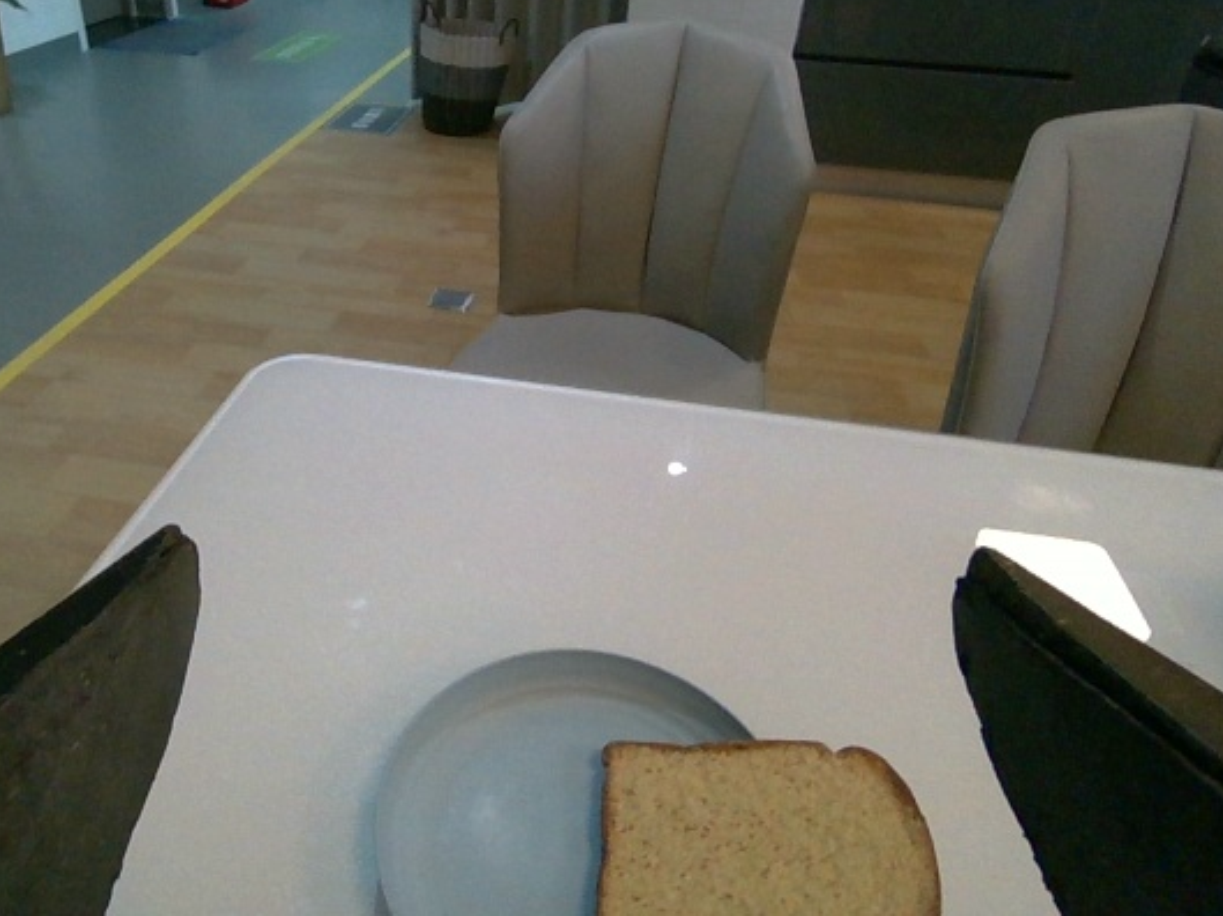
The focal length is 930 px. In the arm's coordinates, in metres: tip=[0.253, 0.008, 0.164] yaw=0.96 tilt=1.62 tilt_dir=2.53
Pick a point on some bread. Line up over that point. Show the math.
Bread: pixel (724, 829)
Where the gripper would land: below the picture
Offset right in the picture ≈ 0.110 m
Offset up in the picture ≈ 0.197 m
Picture right, in the arm's axes = (cos(yaw), sin(yaw)) = (cos(0.96), sin(0.96)) = (0.574, 0.819)
Picture up, in the arm's axes = (-sin(yaw), cos(yaw)) = (-0.819, 0.574)
Move = offset right * picture right + offset up * picture up = 0.110 * (0.574, 0.819) + 0.197 * (-0.819, 0.574) = (-0.098, 0.203) m
New position = tip + move = (0.253, 0.008) + (-0.098, 0.203) = (0.155, 0.211) m
Distance to move = sqrt((-0.098)^2 + 0.203^2) = 0.225 m
Lined up already (within 0.02 m)? 0.225 >= 0.02, so no
